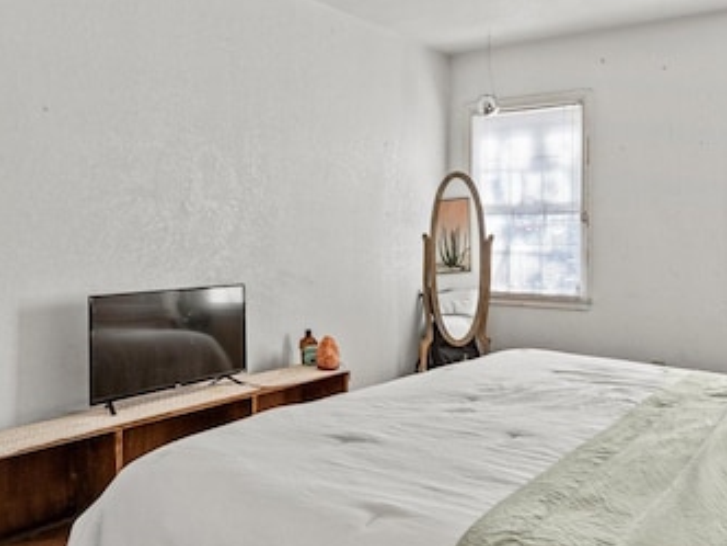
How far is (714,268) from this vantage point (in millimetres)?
3846

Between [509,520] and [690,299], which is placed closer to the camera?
[509,520]

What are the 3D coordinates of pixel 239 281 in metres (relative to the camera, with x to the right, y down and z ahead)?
(-0.62, 0.04, 3.82)

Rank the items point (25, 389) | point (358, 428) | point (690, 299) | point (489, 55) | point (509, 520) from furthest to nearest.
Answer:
1. point (489, 55)
2. point (690, 299)
3. point (25, 389)
4. point (358, 428)
5. point (509, 520)

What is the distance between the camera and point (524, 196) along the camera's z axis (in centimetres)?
475

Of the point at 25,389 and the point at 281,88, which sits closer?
the point at 25,389

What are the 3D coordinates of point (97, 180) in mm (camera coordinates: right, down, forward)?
(-1122, -410, 3228)

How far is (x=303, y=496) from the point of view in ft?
5.08

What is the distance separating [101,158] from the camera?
3237 millimetres

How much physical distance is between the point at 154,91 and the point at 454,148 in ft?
7.80

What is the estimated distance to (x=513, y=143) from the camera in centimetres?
479

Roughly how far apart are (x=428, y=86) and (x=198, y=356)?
102 inches

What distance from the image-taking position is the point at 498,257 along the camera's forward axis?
490 cm

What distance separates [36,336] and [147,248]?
0.59 m

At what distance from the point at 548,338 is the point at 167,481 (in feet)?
10.9

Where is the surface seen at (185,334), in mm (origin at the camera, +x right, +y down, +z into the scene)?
(-788, 271, 3398)

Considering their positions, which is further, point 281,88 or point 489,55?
point 489,55

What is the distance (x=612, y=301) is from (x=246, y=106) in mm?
2520

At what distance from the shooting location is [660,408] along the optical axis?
206cm

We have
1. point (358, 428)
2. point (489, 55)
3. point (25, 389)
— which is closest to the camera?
point (358, 428)

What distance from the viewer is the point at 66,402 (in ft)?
10.4

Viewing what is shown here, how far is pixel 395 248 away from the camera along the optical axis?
4744mm

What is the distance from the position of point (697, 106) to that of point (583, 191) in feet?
2.99
